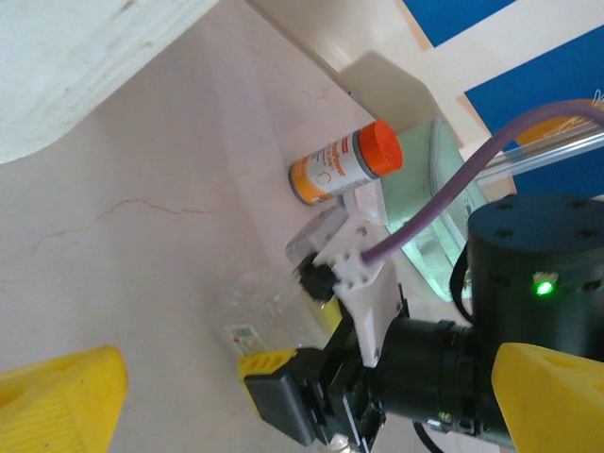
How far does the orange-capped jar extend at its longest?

about 12 cm

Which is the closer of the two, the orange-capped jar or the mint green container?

the orange-capped jar

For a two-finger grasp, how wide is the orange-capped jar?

about 5 cm

